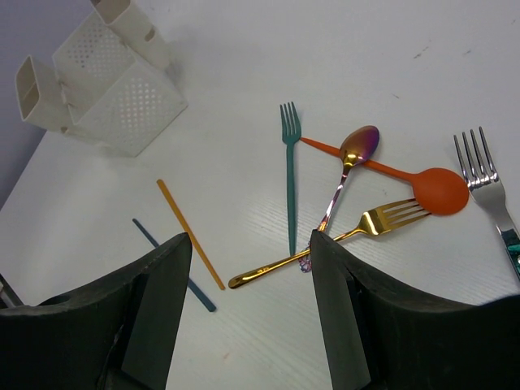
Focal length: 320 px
- Ranked by vertical place in the image, with rank 1 nearest the top edge, which of the dark blue stick at (202, 297) or the teal fork at (288, 179) has the higher-numbered rank?
- the dark blue stick
- Which of the teal fork at (288, 179) or the dark blue stick at (202, 297) leaves more empty space between itself and the bottom of the image?
- the teal fork
- To extend this photo's scene beyond the gold fork at (361, 228), continuing away from the gripper, should I add canvas on the left or right edge?
- right
- To set a sponge in the opposite half of the image from the part of the whitish perforated containers at (114, 88), should the robot put it in the left or right half?
- right
- Sweeping the orange spoon at (439, 188) away from the dark blue stick at (202, 297) means moving it which way in the image, right or left?
- right
- If the dark blue stick at (202, 297) and the iridescent spoon at (357, 146) traded places in a tray, with the iridescent spoon at (357, 146) moving to where the dark blue stick at (202, 297) is, which way in the image would the iridescent spoon at (357, 146) move, right or left?
- left
